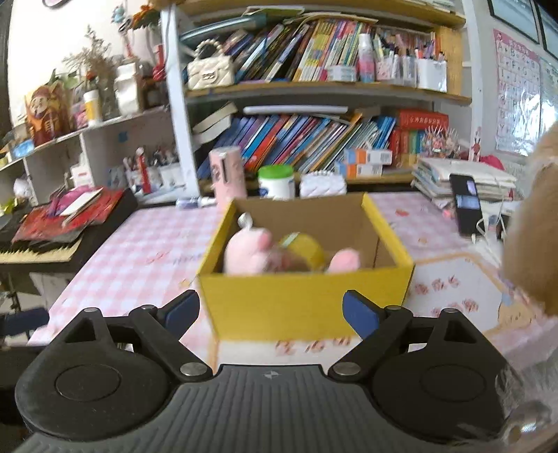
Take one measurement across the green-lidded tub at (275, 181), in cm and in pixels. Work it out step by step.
Actual span ≈ 9.1 cm
Edges: (258, 182), (294, 182)
Apparent span = 294 − 258 = 36 px
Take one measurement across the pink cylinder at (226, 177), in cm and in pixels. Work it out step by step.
Actual span ≈ 8.3 cm
Edges: (212, 180), (244, 175)
Apparent span = √((244 − 212)² + (180 − 175)²) = 32 px
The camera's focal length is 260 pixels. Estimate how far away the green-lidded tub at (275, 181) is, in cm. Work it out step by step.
Distance = focal length × actual span ÷ apparent span = 260 × 9.1 ÷ 36 = 65.7 cm
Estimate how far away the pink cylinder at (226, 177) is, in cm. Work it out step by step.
Distance = focal length × actual span ÷ apparent span = 260 × 8.3 ÷ 32 = 67.4 cm
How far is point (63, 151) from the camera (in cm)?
93.7
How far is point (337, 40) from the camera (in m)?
0.602
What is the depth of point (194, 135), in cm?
70.9
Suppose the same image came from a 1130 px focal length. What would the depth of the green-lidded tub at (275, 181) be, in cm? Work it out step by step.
Distance = focal length × actual span ÷ apparent span = 1130 × 9.1 ÷ 36 = 285.6 cm
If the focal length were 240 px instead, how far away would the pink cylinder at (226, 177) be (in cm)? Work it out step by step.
Distance = focal length × actual span ÷ apparent span = 240 × 8.3 ÷ 32 = 62.3 cm
